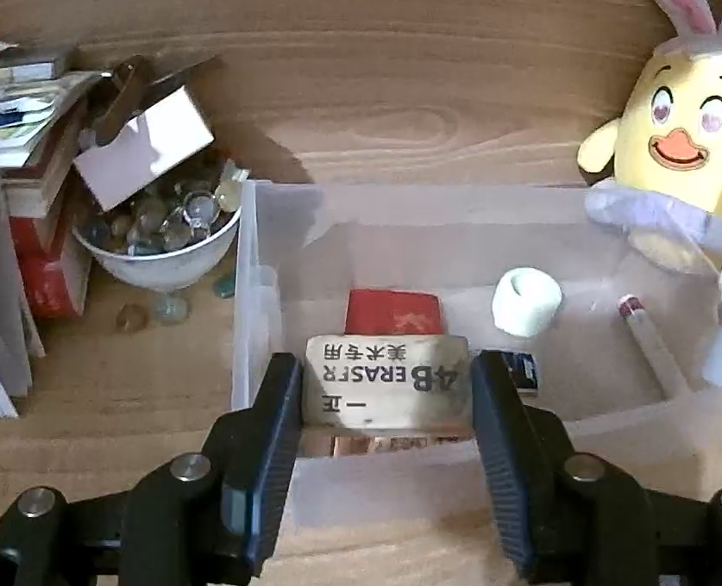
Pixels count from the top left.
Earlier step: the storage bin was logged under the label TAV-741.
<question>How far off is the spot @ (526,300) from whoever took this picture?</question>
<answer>30.1 centimeters</answer>
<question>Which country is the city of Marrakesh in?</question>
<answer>Marrakesh is in Morocco.</answer>
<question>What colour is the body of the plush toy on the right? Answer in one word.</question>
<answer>Yellow</answer>
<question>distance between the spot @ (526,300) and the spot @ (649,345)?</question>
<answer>8.9 centimeters</answer>
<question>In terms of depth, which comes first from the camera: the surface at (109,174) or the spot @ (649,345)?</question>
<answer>the surface at (109,174)</answer>
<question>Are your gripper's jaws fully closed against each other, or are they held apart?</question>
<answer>They are held apart, with an eraser between them.</answer>
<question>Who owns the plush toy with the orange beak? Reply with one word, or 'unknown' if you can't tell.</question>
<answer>Unknown</answer>
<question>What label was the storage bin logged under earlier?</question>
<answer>The storage bin was logged under the label TAV-741.</answer>
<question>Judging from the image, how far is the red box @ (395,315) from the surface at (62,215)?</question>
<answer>19.9 centimeters</answer>
